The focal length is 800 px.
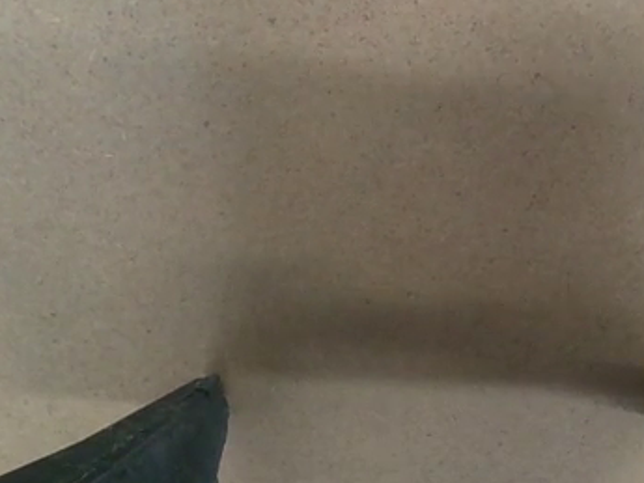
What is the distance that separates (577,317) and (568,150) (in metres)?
0.031

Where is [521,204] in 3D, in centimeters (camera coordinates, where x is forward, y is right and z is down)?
(12.1, 3.1, -0.6)

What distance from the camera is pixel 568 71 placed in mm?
109

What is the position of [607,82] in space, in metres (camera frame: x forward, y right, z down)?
(0.108, 0.040, -0.023)

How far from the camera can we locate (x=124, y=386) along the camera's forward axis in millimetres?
154

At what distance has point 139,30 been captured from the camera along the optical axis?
0.118 meters

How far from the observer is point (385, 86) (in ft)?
0.377

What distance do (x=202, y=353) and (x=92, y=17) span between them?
59mm

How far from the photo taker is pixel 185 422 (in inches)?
4.96

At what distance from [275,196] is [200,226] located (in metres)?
0.014

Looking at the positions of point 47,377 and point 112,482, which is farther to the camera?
point 47,377

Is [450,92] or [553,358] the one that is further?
[553,358]

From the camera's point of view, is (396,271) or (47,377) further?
(47,377)

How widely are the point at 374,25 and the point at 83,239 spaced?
0.060m

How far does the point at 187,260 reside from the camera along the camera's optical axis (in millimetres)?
137

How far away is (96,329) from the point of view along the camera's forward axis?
0.485ft

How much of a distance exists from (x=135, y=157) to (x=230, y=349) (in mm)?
38

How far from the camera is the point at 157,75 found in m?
0.121

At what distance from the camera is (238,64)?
11.7 cm

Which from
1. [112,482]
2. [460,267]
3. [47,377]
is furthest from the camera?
[47,377]

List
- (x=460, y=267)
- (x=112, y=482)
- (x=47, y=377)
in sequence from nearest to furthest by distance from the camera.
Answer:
1. (x=112, y=482)
2. (x=460, y=267)
3. (x=47, y=377)

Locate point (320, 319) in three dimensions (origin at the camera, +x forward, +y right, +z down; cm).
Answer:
(13.9, 0.0, 1.3)

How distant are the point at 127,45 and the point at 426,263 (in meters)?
0.054
